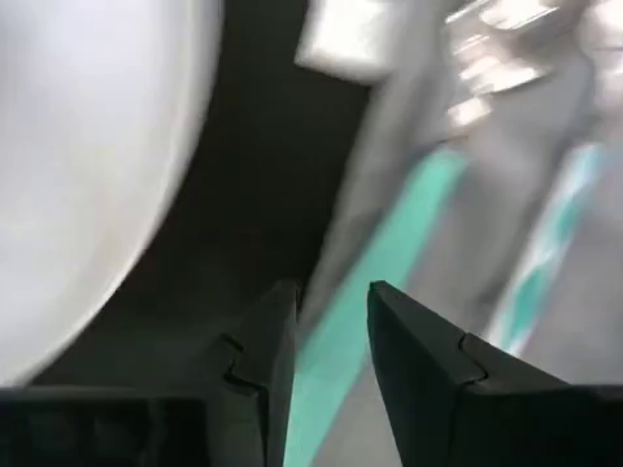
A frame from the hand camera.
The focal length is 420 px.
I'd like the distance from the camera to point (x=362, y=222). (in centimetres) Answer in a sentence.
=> The depth at point (x=362, y=222) is 14.5 cm.
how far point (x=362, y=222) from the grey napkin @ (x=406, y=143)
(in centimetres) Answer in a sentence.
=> Measured point to point, point (x=362, y=222) and the grey napkin @ (x=406, y=143) are 3.0 cm apart.
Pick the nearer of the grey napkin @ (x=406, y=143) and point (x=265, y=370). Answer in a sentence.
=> The nearer to the camera, of the grey napkin @ (x=406, y=143) and point (x=265, y=370), is point (x=265, y=370).
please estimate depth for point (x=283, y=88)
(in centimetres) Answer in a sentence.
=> The distance from the camera to point (x=283, y=88) is 14.1 cm.
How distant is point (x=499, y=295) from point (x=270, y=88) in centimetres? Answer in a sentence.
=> The real-world distance between point (x=270, y=88) and point (x=499, y=295) is approximately 10.6 cm.
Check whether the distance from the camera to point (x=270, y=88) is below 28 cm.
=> yes
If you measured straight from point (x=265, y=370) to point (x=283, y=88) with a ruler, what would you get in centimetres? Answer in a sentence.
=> Measured point to point, point (x=265, y=370) and point (x=283, y=88) are 10.5 cm apart.
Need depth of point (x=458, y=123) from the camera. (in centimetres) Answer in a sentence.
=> Point (x=458, y=123) is at a depth of 14.2 cm.
